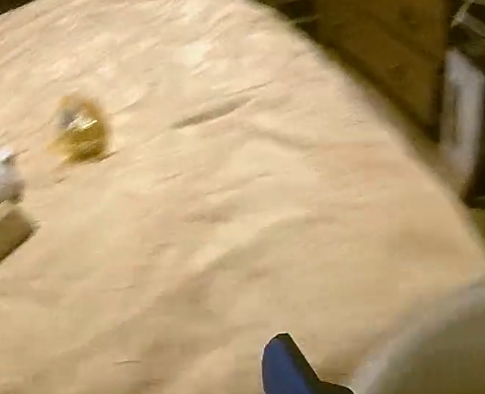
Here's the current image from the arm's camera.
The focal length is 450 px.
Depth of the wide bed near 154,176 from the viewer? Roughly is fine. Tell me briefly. Estimated at 0.40m.
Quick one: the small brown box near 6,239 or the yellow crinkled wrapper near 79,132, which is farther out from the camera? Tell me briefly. the yellow crinkled wrapper
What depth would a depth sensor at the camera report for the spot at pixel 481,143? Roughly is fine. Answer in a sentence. It's about 0.95m away.
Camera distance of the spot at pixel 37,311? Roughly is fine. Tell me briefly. Maybe 0.29m.
